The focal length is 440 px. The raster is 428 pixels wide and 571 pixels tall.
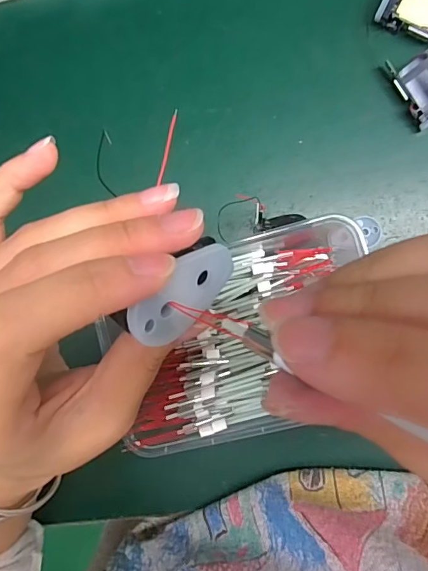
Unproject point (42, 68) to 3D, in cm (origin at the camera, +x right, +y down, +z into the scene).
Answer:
(-13.0, -16.6, 32.9)

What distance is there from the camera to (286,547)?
0.27m

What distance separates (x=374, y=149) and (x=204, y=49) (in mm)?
141

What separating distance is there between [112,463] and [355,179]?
27.1 cm

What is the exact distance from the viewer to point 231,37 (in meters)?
0.31

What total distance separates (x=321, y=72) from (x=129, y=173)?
15.4cm

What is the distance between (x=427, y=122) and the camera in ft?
0.91

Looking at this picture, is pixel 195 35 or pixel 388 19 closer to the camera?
pixel 388 19

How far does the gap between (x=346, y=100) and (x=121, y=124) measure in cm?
16.1

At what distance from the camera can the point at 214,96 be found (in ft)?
1.02

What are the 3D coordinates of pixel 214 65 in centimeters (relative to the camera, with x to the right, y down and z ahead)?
(0.0, -16.0, 31.0)

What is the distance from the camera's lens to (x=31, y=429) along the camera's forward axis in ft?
0.41

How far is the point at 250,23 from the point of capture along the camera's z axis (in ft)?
0.99

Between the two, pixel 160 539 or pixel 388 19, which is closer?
pixel 388 19

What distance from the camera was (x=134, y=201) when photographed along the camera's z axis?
0.13m

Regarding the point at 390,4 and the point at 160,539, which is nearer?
the point at 390,4

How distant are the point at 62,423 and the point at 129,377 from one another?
25 millimetres

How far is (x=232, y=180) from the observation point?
31.2 centimetres

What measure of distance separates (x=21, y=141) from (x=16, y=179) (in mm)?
238

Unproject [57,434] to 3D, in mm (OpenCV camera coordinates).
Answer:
(-48, 45, 140)

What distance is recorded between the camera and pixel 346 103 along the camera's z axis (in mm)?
294
